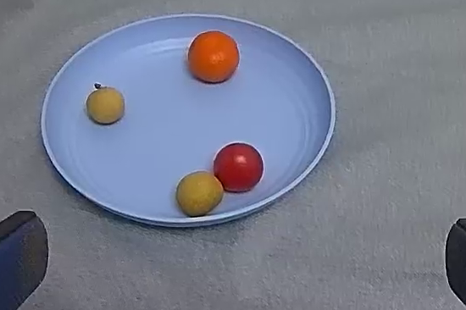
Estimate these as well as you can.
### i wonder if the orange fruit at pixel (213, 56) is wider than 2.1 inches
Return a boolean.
false

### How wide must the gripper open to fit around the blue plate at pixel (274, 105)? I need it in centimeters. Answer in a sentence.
The blue plate at pixel (274, 105) has a width of 19.7 centimeters.

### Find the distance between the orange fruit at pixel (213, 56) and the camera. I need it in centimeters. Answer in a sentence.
Along the camera's viewing axis, the orange fruit at pixel (213, 56) is 46.0 centimeters out.

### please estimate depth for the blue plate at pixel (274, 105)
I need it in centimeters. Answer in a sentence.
From where the picture was taken, the blue plate at pixel (274, 105) is about 44.6 centimeters away.

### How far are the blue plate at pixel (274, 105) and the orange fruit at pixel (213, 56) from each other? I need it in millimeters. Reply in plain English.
Straight-line distance, the blue plate at pixel (274, 105) to the orange fruit at pixel (213, 56): 58 millimeters.

